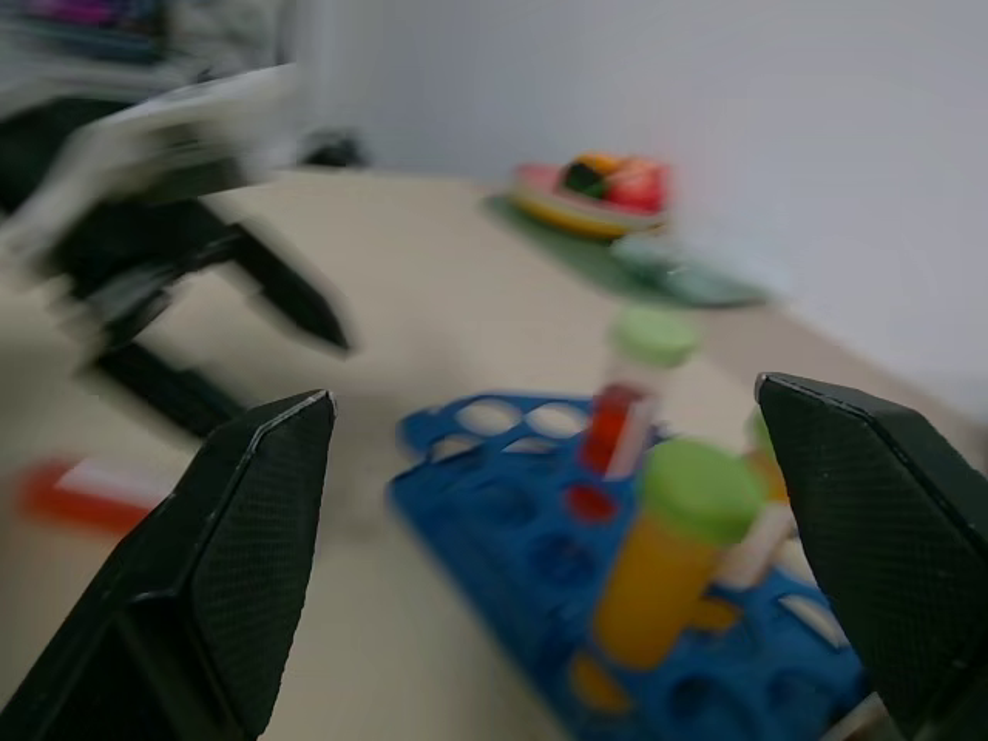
**Does the pale green cap seen at (695,485) measure less than 2 centimetres from side to side? Write 1 for yes and 0 for no.**
0

**What's the range from the camera to the pale green cap seen at (695,485), in cm? No need to be exact. Write numbers in words.**
Seventeen centimetres.

